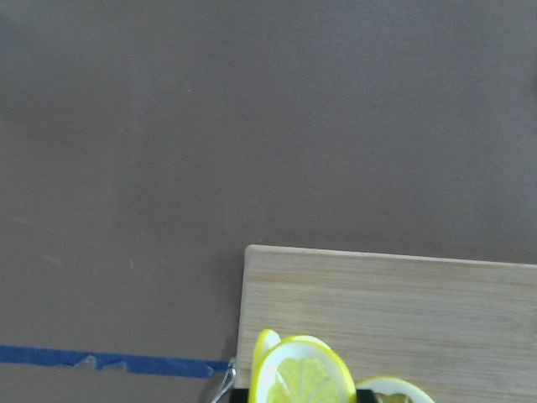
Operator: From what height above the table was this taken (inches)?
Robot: approx. 9.2 inches
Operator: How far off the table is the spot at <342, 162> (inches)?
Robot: approx. 0.0 inches
